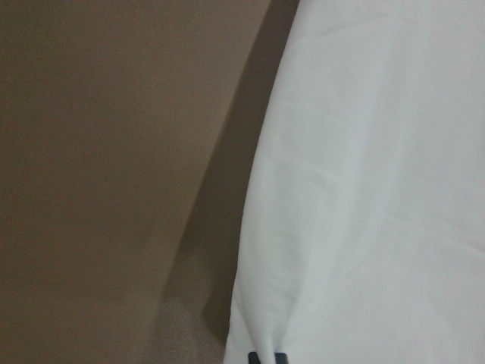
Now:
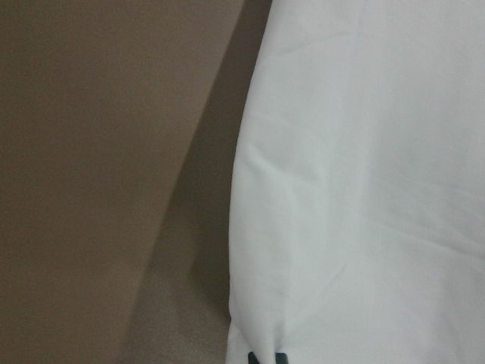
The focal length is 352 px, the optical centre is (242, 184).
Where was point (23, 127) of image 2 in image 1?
[39, 137]
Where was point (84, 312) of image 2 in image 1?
[101, 337]
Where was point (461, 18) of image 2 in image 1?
out of view
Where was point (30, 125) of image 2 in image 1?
[46, 136]
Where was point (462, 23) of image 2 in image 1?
out of view
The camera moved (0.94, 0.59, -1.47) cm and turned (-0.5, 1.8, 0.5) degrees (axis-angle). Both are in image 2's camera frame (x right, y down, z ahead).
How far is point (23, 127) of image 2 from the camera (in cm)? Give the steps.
Match in image 1: (39, 137)
Lens distortion: small
Corrected for the turn = (39, 137) rotated by (0.5, -1.8, -0.5) degrees = (23, 135)
Disparity in y = 135 - 127 = 8 px, too small to triangulate
Depth: about 16.2 cm
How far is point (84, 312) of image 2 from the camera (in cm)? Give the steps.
Match in image 1: (101, 337)
Lens distortion: small
Corrected for the turn = (101, 337) rotated by (0.5, -1.8, -0.5) degrees = (90, 337)
Disparity in y = 337 - 312 = 25 px
Pixels from centre = 337 - 184 = 153 px
Depth = (focal length * move down - pixels from centre * move ahead) / disparity = (352 * 0.59 - 153 * (-1.47)) / 25 = (207.68 - (-224.91)) / 25 = 432.59 / 25 = 17.3 cm
